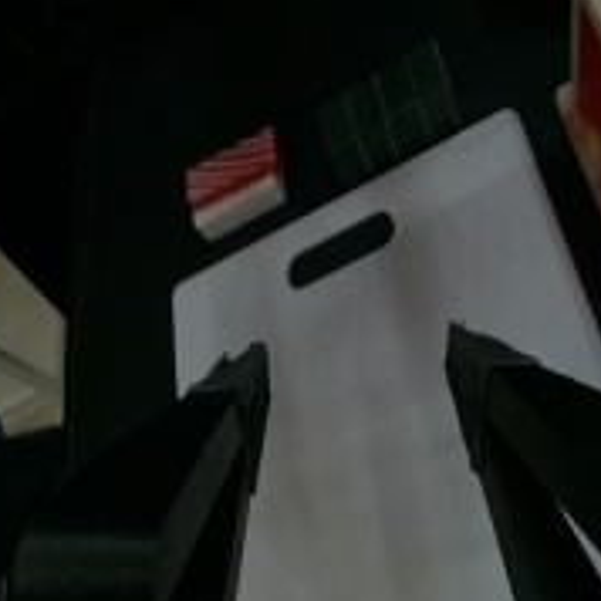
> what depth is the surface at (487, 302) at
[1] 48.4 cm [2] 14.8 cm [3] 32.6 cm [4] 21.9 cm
[3]
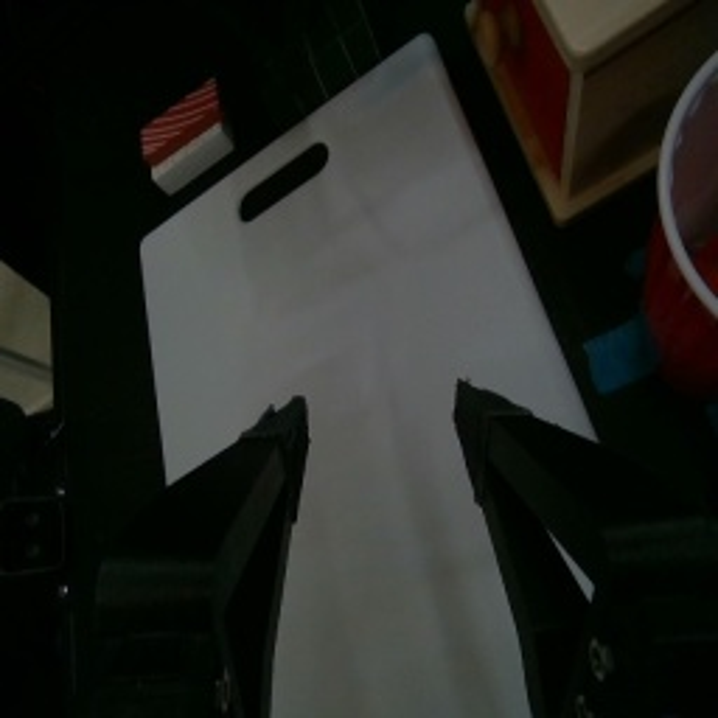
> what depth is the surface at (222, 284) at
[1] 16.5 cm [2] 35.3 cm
[2]
